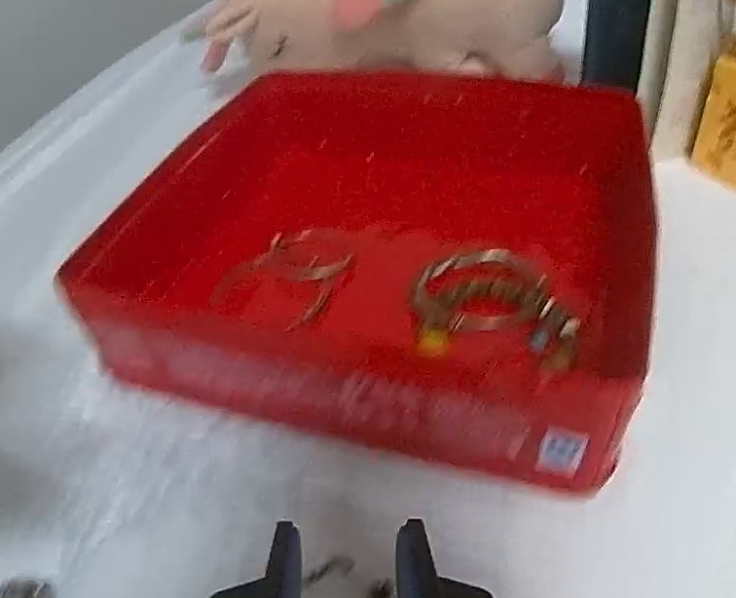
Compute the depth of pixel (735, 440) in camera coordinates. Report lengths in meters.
around 0.222 meters
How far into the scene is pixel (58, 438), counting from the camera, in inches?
around 10.5 inches
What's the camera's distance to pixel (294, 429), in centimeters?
around 25.1 centimeters
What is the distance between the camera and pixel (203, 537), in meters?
around 0.220 meters
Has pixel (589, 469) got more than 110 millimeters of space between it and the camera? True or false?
true
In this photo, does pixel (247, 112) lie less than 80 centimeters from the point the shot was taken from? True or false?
true
